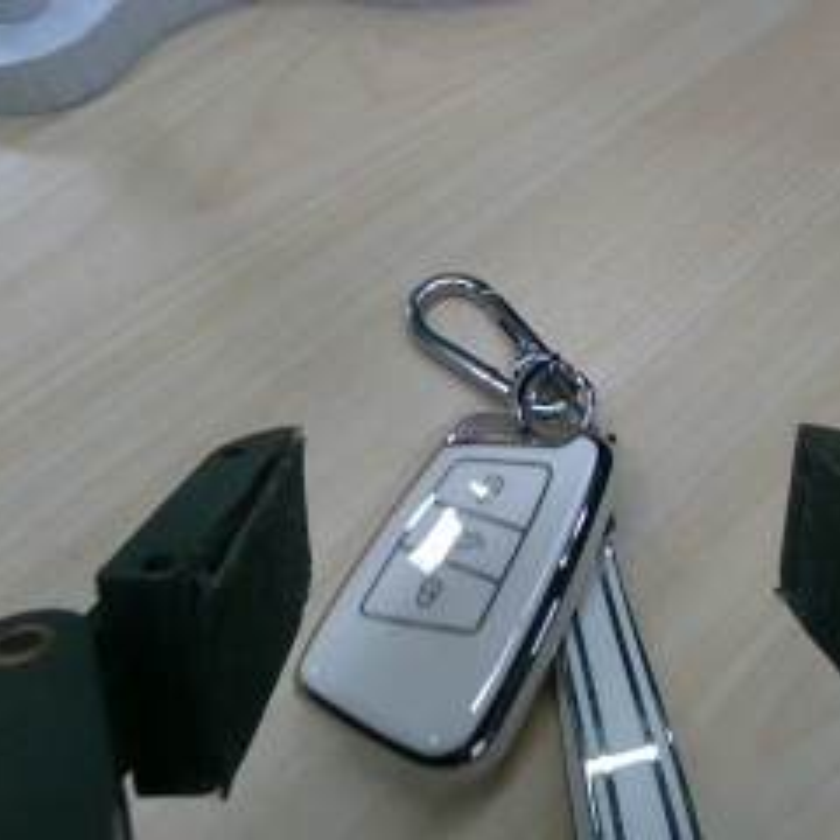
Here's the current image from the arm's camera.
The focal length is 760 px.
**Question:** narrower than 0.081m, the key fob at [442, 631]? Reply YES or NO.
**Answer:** YES.

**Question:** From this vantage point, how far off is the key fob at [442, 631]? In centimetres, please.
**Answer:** 13cm.

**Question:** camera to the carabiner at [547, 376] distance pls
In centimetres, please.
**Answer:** 17cm.

